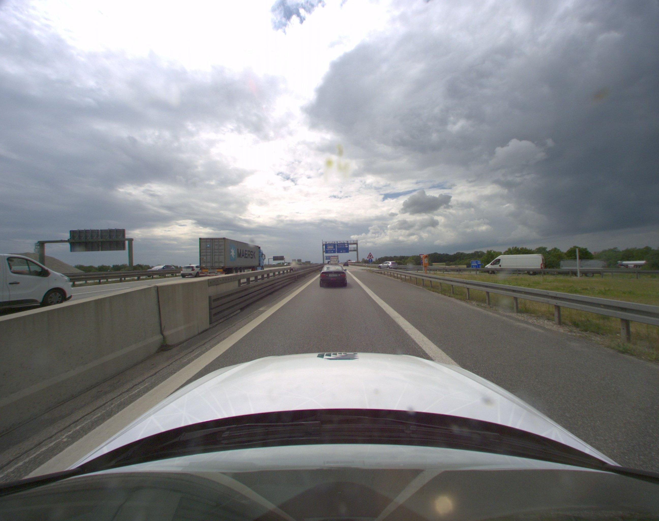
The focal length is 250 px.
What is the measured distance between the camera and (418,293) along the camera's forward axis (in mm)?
11382

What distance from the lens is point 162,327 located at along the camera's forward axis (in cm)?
442

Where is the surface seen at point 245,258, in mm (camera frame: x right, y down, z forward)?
(-10702, -90, 29850)

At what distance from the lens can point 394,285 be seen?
15.4 meters

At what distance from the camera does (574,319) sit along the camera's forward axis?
20.2 ft

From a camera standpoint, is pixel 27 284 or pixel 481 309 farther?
pixel 27 284

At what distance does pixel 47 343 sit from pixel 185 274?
1020 inches

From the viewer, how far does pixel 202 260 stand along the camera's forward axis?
22.4 m

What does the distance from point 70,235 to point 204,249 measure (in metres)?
45.8

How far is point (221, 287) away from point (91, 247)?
59456mm

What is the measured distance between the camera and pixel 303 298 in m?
10.2

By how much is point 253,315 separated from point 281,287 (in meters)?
7.58

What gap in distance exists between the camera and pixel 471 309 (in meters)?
7.38

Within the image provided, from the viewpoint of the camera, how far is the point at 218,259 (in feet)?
73.7

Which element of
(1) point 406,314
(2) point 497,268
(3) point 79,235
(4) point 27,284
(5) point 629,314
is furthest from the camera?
(3) point 79,235

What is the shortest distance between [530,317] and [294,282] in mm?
14381

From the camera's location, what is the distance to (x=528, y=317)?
20.7 feet

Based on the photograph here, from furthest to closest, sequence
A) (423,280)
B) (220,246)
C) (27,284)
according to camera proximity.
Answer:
1. (220,246)
2. (423,280)
3. (27,284)

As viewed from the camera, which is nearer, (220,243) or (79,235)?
(220,243)

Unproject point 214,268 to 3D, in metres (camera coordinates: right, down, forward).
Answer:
(-10.98, 0.88, 22.58)

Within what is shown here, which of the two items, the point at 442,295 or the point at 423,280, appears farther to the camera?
the point at 423,280

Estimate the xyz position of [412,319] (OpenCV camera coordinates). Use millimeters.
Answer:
(2006, 1527, 6315)

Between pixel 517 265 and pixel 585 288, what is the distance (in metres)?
18.9
